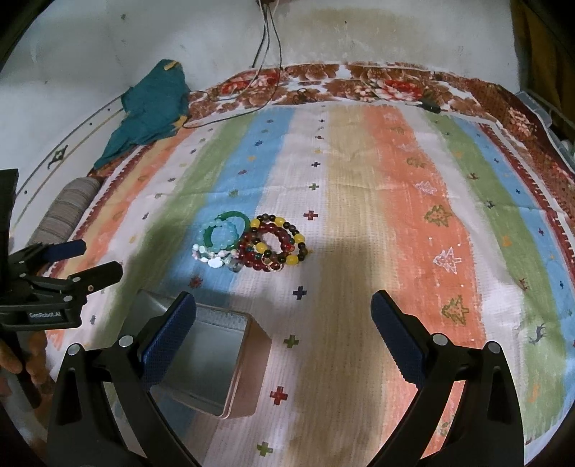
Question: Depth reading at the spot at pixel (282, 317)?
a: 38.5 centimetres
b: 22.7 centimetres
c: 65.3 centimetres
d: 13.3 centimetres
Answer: b

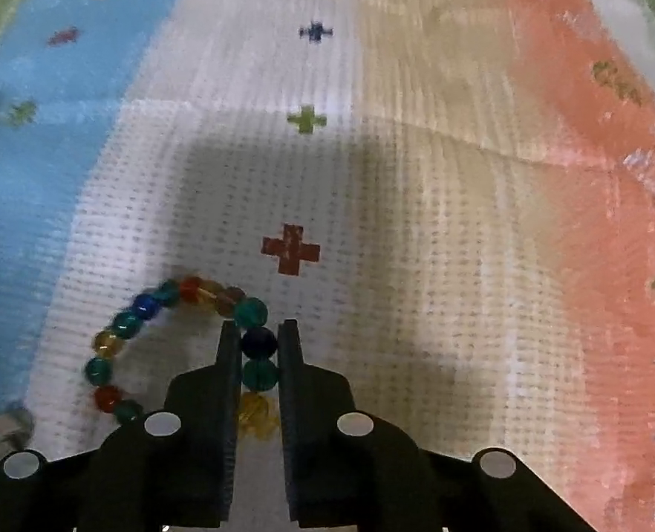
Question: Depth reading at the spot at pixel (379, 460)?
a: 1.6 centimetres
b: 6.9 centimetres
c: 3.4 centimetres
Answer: b

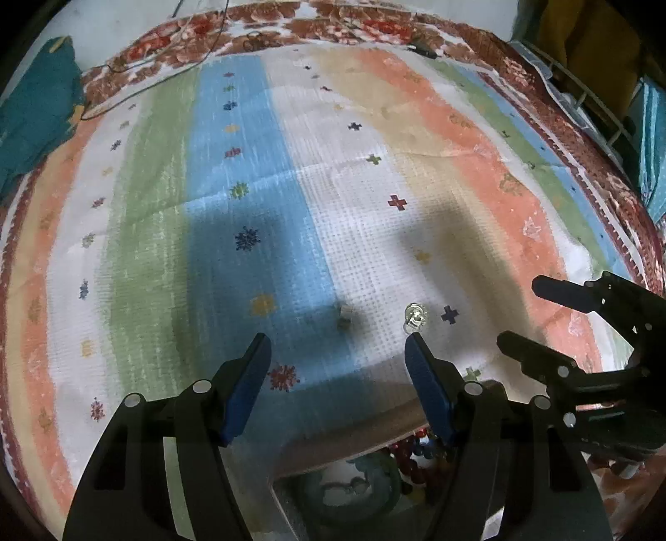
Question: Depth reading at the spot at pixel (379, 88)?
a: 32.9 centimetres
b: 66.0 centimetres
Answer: a

